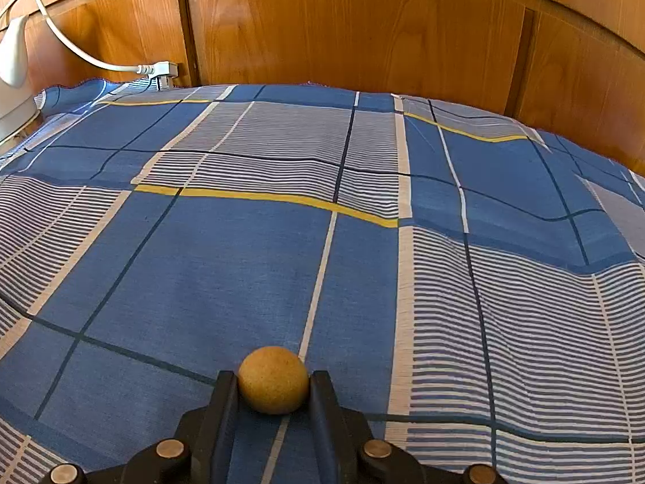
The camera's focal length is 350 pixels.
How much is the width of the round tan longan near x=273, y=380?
2.3 cm
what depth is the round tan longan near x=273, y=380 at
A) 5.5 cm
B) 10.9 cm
B
